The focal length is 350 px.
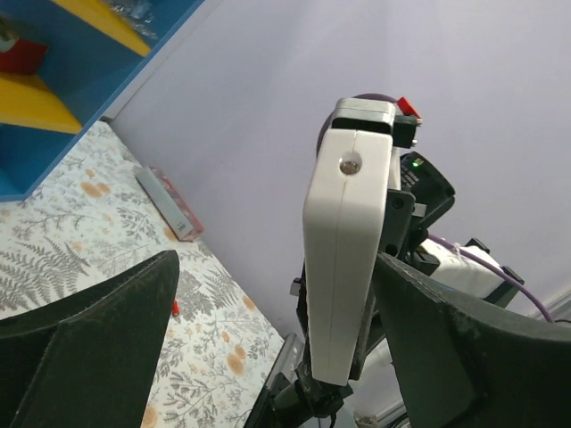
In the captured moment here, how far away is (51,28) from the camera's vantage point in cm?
42.8

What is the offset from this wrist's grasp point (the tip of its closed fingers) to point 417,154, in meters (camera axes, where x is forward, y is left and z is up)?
(0.165, -0.126, 0.074)

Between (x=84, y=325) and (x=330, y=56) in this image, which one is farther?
(x=330, y=56)

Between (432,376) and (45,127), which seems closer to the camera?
(432,376)

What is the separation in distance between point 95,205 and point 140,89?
44.8 centimetres

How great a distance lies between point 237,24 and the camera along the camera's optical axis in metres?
0.853

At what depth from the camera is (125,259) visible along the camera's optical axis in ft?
1.867

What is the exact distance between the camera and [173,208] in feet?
2.509

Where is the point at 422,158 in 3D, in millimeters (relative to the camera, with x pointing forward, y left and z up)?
(309, -128, 52)

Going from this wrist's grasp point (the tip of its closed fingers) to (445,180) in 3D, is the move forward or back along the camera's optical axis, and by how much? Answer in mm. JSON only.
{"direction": "forward", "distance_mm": 151}

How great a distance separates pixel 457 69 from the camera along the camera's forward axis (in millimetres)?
756

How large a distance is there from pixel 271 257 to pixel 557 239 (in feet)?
2.063

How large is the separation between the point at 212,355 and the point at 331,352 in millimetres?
472

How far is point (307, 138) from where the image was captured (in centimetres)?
83.5

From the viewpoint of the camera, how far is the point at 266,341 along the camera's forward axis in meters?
0.749

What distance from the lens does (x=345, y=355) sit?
6.00 inches

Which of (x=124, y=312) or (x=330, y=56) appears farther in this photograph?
(x=330, y=56)

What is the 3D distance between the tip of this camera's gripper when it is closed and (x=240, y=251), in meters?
0.748

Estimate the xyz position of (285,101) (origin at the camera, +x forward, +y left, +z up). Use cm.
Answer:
(84.1, -1.6, 27.9)

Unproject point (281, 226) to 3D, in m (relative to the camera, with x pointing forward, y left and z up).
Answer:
(0.862, -0.007, -0.022)

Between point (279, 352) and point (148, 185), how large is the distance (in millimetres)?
475

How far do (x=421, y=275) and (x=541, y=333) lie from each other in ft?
0.168

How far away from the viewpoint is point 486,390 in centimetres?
6.8

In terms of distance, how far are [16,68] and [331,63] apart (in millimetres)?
622

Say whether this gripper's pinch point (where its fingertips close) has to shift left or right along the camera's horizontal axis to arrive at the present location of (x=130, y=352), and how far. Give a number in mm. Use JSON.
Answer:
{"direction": "left", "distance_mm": 43}

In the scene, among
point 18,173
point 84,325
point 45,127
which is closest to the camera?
point 84,325

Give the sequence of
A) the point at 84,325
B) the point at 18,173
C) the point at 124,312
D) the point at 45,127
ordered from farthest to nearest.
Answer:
the point at 18,173 > the point at 45,127 > the point at 124,312 > the point at 84,325
